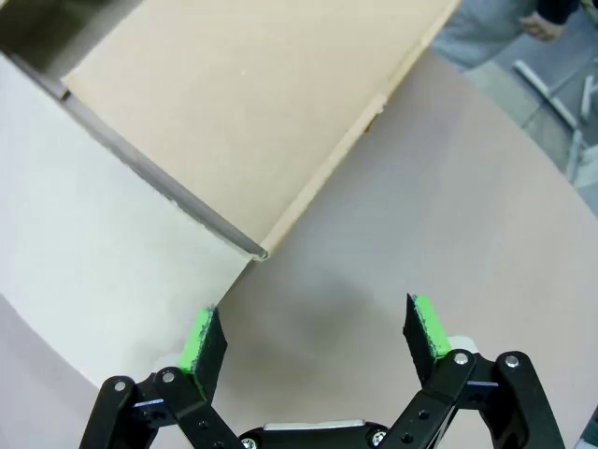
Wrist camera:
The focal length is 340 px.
Depth reading at the surface at x=214, y=84 in centimeters? Roughly is fine.

15 cm

The surface at x=377, y=218 is further than the box at x=233, y=103 by how much in centimeters? Roughly is fine.

12 cm

What's the camera depth reading for the surface at x=365, y=223 in centimeters? Roughly is fine.

27 cm

So is the surface at x=278, y=229 further from the camera than 30 cm, would you say? True or false?

false

